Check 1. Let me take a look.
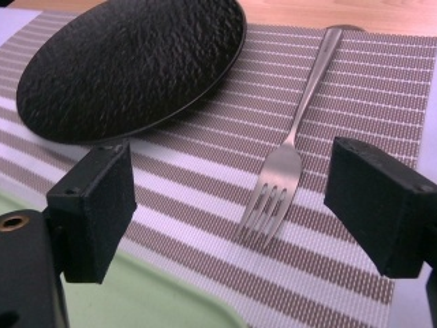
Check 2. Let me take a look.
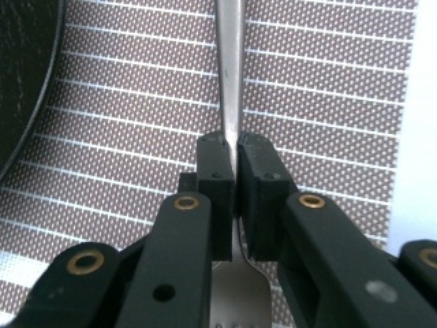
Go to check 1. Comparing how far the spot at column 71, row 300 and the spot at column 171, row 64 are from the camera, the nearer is the spot at column 71, row 300.
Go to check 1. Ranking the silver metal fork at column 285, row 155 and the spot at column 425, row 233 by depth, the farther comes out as the silver metal fork at column 285, row 155.
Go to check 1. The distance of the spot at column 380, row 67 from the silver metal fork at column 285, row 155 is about 10.2 cm.
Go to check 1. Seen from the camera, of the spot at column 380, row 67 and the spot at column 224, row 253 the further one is the spot at column 380, row 67.
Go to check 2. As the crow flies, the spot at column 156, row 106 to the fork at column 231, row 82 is 3.6 cm.
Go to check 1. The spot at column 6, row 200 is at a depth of 21.0 cm.
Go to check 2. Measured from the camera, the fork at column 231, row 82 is 10.3 cm away.
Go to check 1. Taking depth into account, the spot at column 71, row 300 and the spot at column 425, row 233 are 16.9 cm apart.
